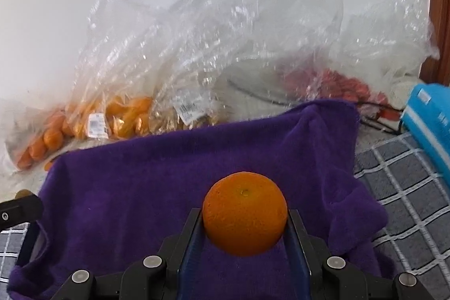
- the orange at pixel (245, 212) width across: 3.8 centimeters
